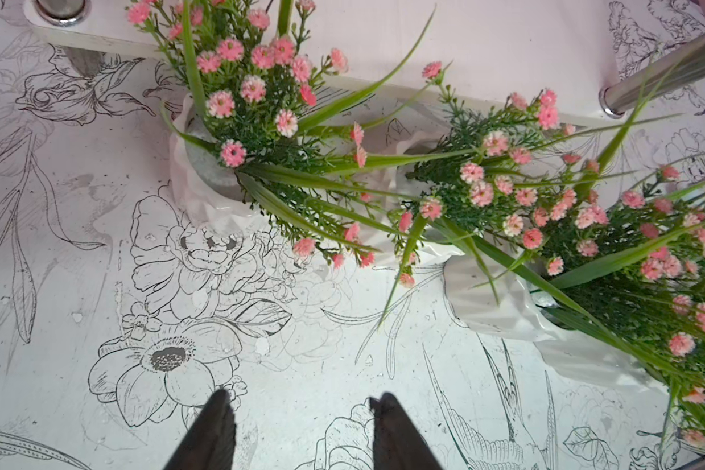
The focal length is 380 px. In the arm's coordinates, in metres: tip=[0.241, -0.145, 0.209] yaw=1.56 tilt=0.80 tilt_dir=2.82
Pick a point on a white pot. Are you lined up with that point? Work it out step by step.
White pot: at (520, 313)
Spot straight below the gripper: (225, 350)
Gap right in the image ≈ 0.200 m
Gap up in the image ≈ 0.022 m
Image right, in the arm's axes = (cos(yaw), sin(yaw)) = (cos(1.56), sin(1.56)) = (0.011, 1.000)
Image up, in the arm's axes = (-sin(yaw), cos(yaw)) = (-1.000, 0.011)
Move = gap right × image right + gap up × image up = 0.200 × (0.011, 1.000) + 0.022 × (-1.000, 0.011) = (-0.020, 0.200) m
New position = tip + move = (0.241, -0.145) + (-0.020, 0.200) = (0.221, 0.055) m
Length of the move = √((-0.020)² + 0.200²) = 0.201 m
Lined up (within 0.02 m)? 0.201 ≥ 0.02, so no
